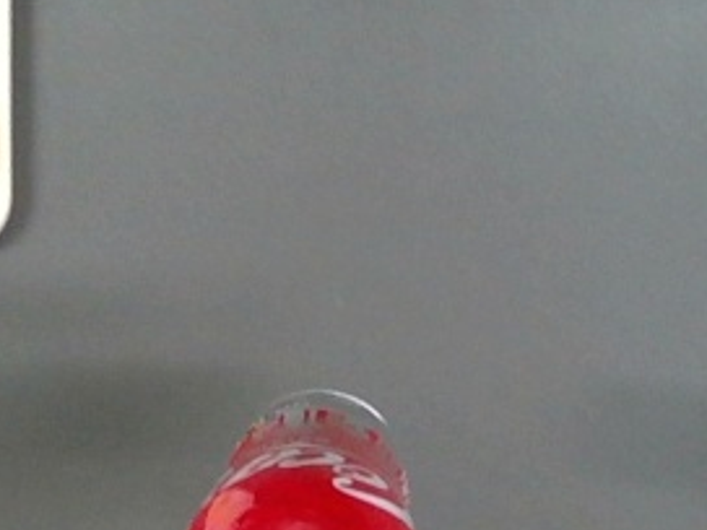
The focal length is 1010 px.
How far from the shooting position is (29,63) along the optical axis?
0.521 meters

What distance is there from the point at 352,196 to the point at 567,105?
0.118 meters

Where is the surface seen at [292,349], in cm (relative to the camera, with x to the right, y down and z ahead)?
(-3.3, 4.7, 54.6)

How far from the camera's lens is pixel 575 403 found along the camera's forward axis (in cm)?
54.7

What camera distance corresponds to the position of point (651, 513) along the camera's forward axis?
558 millimetres

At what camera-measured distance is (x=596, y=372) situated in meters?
0.543

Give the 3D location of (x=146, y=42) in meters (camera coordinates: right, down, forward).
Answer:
(-0.105, -0.112, 0.517)

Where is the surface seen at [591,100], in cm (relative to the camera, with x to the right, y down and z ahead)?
(11.9, -8.2, 51.6)

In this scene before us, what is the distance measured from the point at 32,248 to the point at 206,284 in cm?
9.6

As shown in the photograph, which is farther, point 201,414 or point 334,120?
point 201,414

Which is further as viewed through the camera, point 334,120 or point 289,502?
point 334,120

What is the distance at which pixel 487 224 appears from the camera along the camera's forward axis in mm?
529

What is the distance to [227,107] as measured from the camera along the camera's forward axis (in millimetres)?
522

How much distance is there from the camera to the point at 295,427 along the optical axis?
244 millimetres

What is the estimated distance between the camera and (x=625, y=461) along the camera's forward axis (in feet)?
1.813

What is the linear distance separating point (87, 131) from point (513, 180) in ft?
0.729

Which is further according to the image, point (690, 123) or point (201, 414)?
point (201, 414)

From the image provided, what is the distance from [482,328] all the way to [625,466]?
114mm

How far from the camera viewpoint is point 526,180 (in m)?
0.525

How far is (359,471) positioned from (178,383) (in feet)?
1.186

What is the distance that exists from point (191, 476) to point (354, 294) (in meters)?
0.142

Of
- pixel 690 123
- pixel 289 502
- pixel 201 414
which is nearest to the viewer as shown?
pixel 289 502

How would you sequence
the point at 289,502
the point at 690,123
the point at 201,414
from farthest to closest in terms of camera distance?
the point at 201,414 → the point at 690,123 → the point at 289,502
